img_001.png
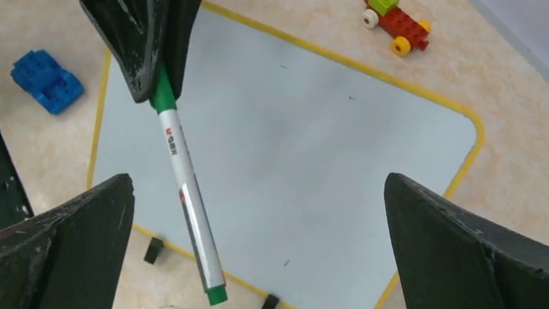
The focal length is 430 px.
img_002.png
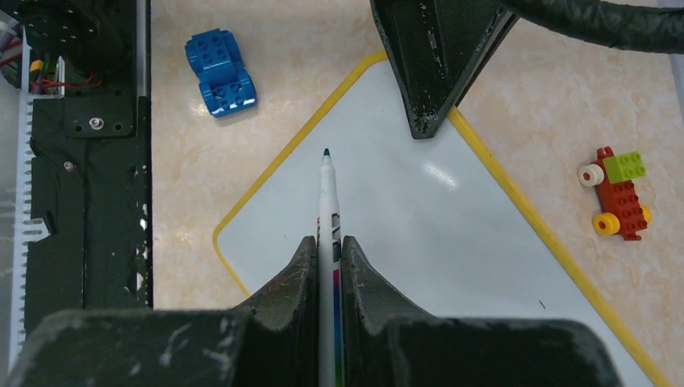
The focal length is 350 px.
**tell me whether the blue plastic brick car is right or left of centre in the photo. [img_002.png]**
left

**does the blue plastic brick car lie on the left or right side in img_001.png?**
left

